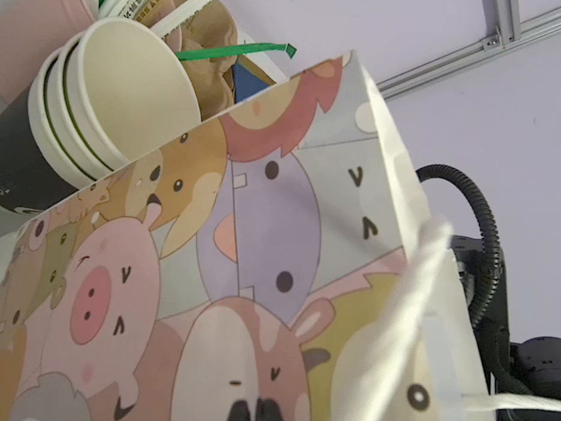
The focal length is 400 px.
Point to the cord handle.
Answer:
[390, 333]

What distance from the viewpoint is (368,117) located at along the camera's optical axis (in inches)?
4.63

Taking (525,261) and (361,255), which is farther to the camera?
(525,261)

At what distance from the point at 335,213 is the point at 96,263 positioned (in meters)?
0.104

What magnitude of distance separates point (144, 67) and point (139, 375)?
0.182m

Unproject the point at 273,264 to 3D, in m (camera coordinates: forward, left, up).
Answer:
(0.115, 0.002, -0.014)

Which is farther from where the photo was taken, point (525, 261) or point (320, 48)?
point (320, 48)

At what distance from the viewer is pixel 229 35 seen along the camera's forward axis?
1.591ft

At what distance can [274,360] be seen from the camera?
0.103 meters

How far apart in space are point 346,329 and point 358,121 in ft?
0.183

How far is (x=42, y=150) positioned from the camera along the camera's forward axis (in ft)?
0.681

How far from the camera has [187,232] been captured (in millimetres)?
140

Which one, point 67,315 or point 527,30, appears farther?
point 527,30

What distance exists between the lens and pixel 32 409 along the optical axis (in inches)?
5.74

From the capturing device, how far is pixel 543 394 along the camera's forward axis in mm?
266

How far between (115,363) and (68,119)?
0.116 metres

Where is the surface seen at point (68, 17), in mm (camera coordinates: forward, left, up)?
(240, 132, 112)

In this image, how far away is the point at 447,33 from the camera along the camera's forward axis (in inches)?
30.50
